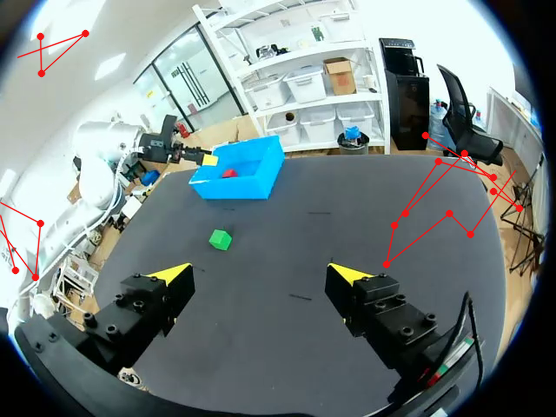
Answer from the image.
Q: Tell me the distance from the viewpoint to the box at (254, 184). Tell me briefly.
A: 39 cm.
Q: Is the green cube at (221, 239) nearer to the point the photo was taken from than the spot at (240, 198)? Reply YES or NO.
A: YES
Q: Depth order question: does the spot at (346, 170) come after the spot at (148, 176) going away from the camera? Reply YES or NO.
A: NO
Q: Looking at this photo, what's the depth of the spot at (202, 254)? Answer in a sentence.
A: The depth is 38 cm.
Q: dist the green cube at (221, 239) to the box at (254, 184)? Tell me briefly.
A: Close to 13 cm.
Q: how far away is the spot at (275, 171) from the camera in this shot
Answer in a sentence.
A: The depth is 45 cm.
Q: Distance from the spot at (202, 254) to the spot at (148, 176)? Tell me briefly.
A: Straight line: 330 cm.
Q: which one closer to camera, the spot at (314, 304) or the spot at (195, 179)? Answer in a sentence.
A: That would be the spot at (314, 304).
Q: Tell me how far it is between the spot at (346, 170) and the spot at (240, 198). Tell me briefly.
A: 26 cm
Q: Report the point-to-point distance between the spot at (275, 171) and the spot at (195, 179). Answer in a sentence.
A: It comes to 23 cm.
